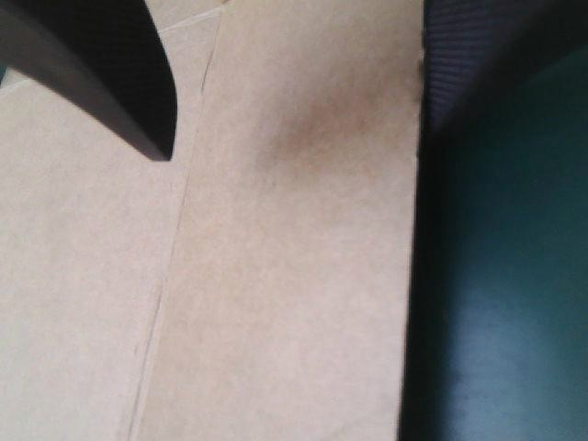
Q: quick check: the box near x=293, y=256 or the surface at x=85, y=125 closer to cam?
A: box near x=293, y=256
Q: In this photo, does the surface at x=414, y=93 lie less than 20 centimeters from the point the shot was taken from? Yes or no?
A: Yes.
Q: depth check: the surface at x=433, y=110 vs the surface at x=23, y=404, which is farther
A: surface at x=23, y=404
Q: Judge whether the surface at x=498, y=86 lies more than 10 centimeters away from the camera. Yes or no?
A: No.
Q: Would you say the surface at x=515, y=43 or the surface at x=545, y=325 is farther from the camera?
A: surface at x=545, y=325
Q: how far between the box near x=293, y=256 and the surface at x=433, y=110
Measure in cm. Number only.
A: 4.9
